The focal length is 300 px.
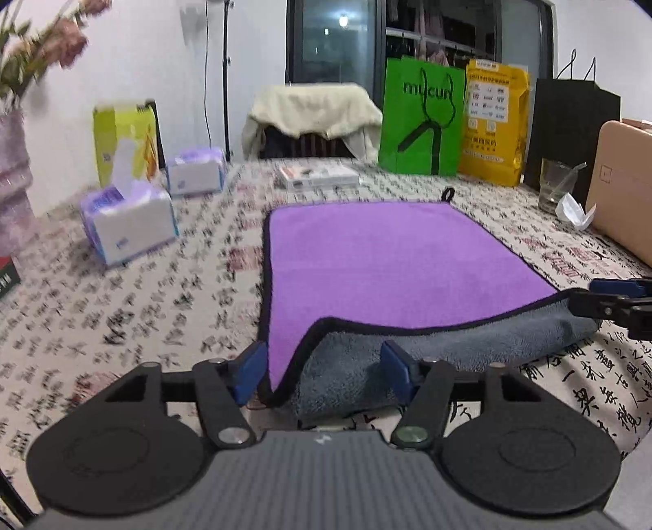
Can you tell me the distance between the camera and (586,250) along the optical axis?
13.76 inches

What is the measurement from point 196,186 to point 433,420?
1.690 ft

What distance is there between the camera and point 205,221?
0.381 metres

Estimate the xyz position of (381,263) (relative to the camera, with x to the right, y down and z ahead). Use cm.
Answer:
(5.5, -0.7, 28.8)

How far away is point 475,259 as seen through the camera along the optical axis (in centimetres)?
30.0

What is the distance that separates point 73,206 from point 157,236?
411 mm

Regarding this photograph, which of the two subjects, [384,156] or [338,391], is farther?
[384,156]

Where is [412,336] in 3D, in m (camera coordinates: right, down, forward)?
(0.055, 0.041, 0.184)

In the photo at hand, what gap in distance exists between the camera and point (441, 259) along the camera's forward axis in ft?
0.978

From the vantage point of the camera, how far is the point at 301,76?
1.783m

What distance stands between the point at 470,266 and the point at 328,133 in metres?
1.251

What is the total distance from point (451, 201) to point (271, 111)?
3.514 feet

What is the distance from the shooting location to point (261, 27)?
140.5 cm

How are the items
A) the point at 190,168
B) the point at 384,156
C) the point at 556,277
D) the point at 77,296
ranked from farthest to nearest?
the point at 384,156
the point at 190,168
the point at 556,277
the point at 77,296

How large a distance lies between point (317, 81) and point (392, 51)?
114.5cm

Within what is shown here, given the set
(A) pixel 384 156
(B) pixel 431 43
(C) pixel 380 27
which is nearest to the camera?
(A) pixel 384 156

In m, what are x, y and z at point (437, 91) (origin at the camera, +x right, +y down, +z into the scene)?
(0.247, -0.391, 0.548)

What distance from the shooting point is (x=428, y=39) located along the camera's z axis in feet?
7.657

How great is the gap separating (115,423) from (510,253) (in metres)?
0.384

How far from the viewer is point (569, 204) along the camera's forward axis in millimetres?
425

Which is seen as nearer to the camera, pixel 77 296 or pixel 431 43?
pixel 77 296

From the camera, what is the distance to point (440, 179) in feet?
2.083

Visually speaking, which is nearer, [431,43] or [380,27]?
[380,27]
